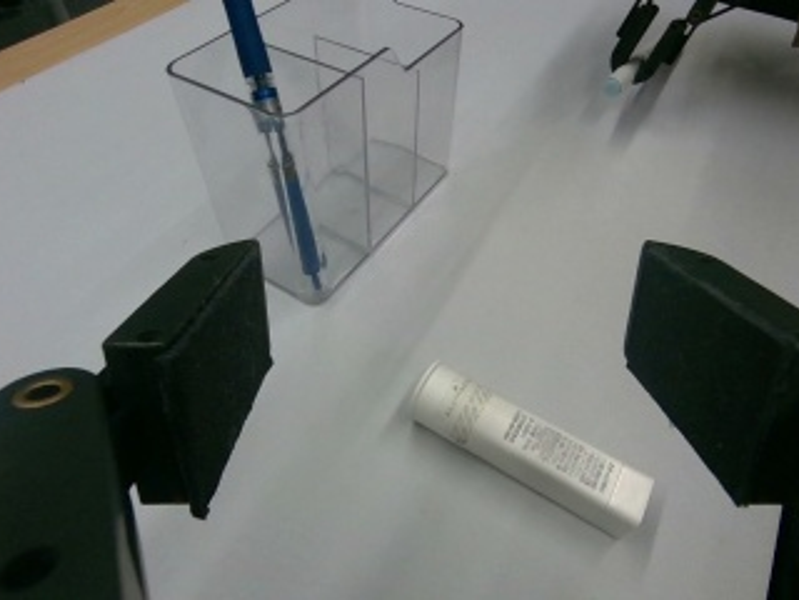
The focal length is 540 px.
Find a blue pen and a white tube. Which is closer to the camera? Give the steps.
Blue pen: at (245, 31), depth ≈ 21.0 cm
White tube: at (558, 466), depth ≈ 18.8 cm
Depths: 18.8 < 21.0
Closer to the camera: white tube
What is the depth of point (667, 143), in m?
0.345
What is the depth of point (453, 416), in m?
0.200
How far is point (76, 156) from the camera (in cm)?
32.8
